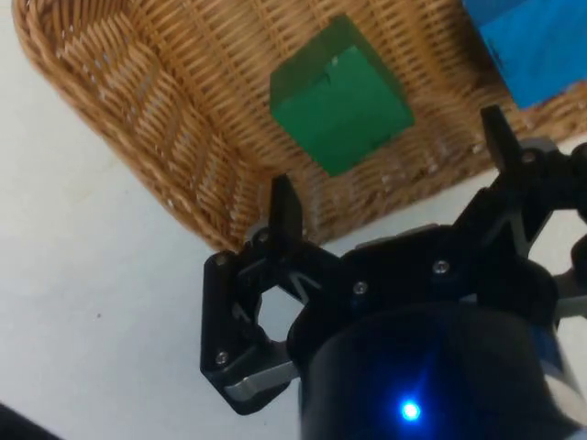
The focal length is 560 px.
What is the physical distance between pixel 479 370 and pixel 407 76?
22.7 centimetres

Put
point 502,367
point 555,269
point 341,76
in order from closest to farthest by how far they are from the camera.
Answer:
point 502,367
point 341,76
point 555,269

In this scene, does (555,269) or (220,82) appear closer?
(220,82)

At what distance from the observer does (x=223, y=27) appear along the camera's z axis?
0.290m

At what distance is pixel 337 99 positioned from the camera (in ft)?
0.848

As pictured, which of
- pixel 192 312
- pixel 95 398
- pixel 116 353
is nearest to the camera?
pixel 192 312

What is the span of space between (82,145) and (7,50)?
2.60 inches

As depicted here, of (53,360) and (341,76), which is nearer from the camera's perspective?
(341,76)

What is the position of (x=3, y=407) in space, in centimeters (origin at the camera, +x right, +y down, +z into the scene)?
(-27.3, 16.6, 52.5)

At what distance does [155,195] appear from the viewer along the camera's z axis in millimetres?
297

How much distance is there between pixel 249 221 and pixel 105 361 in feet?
0.758

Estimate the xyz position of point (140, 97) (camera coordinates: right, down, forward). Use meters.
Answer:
(-0.079, -0.068, 0.288)

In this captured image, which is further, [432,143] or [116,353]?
[116,353]

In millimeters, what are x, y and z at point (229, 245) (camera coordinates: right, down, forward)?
(-38, 9, 318)

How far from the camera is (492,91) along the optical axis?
0.292 meters

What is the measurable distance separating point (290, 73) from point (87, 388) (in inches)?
14.17

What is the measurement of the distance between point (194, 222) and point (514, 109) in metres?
0.177

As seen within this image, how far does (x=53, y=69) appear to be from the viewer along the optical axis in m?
0.250

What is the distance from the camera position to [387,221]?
38.0cm

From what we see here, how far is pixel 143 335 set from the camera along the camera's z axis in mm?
456

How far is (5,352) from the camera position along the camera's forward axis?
475 millimetres

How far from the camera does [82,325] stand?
1.482 ft

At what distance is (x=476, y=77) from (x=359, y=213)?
0.311 feet
